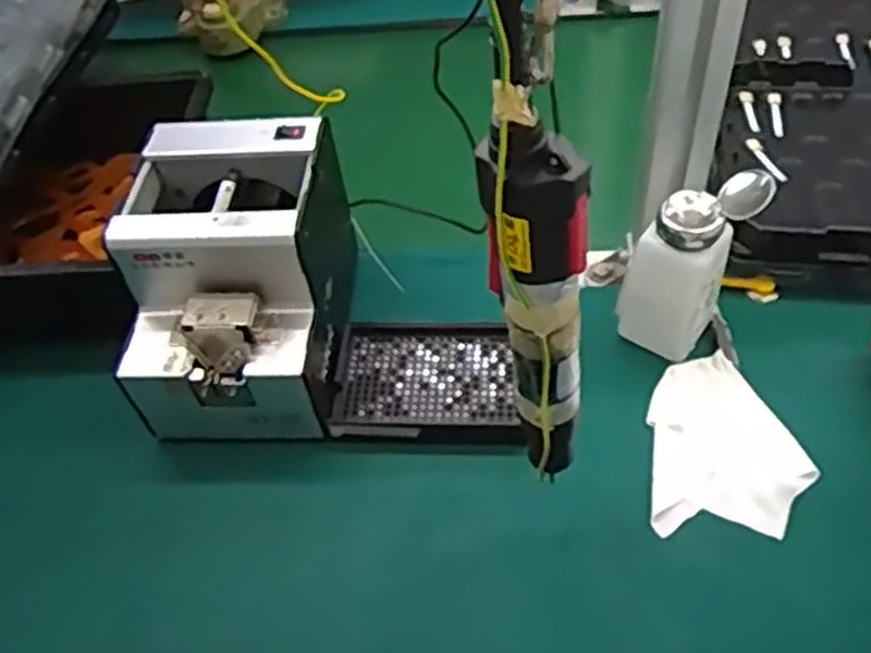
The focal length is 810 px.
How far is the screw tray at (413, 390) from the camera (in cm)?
57.6
